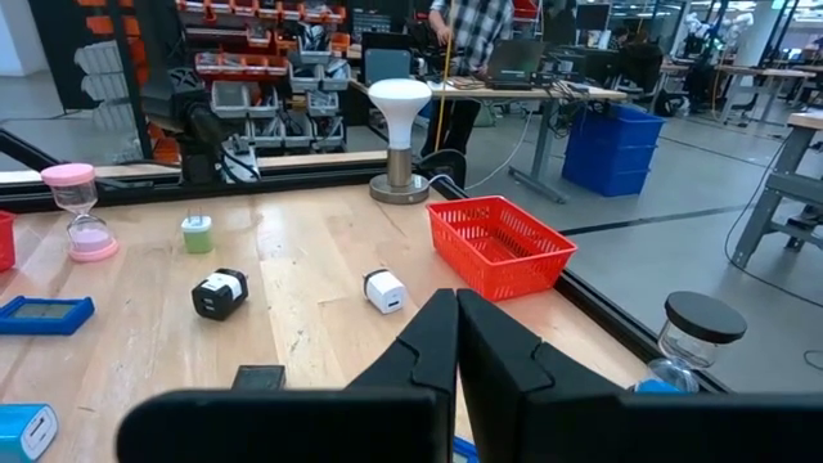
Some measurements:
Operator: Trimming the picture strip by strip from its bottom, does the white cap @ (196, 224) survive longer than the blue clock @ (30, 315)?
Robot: Yes.
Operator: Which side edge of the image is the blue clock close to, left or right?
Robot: Left.
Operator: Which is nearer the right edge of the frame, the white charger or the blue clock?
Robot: The white charger.
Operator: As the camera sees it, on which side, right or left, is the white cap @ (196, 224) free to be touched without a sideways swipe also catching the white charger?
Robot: Left.
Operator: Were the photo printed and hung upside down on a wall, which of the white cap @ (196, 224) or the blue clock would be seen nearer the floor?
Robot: The white cap.
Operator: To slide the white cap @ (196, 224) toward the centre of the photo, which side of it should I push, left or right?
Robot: Left.
